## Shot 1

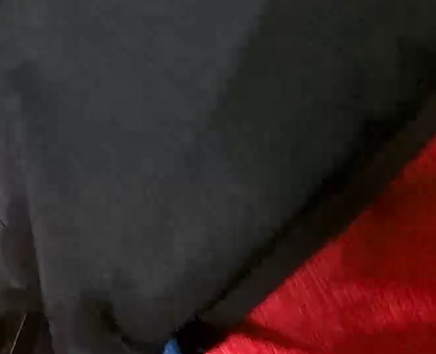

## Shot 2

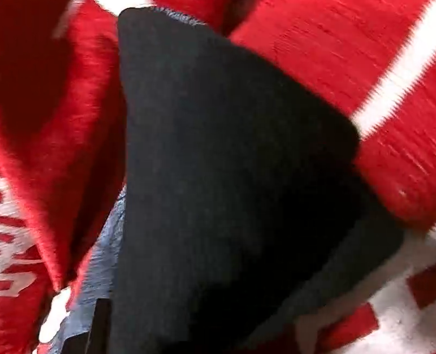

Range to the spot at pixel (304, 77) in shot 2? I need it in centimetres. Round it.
15 cm.
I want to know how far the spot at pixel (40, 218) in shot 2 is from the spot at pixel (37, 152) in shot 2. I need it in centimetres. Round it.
6 cm.
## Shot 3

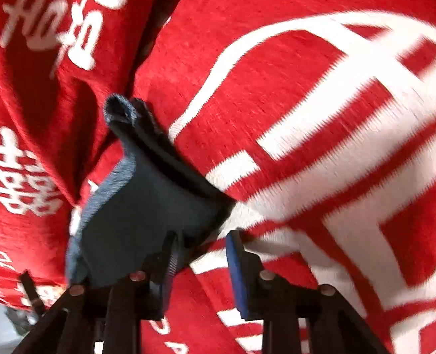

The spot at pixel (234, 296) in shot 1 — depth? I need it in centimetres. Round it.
11 cm.
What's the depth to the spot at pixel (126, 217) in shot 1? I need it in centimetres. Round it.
12 cm.
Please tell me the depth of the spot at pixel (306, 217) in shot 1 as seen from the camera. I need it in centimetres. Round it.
9 cm.
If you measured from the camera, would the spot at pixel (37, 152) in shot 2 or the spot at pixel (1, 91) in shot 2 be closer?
The spot at pixel (1, 91) in shot 2.
